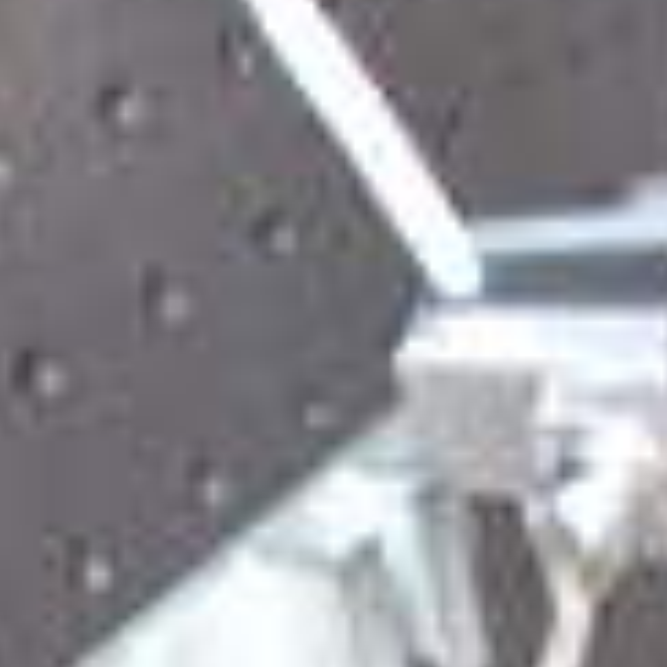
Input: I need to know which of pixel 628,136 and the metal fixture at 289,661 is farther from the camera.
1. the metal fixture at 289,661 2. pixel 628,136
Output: 2
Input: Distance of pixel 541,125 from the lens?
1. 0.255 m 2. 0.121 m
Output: 1
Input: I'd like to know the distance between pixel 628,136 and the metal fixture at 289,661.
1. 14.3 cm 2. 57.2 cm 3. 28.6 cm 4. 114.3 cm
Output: 1
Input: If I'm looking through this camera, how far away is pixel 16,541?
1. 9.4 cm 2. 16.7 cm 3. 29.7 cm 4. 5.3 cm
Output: 2
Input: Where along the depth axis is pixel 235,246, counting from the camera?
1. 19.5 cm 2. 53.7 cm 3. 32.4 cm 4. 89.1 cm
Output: 1
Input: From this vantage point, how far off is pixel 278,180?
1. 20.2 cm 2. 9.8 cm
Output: 1
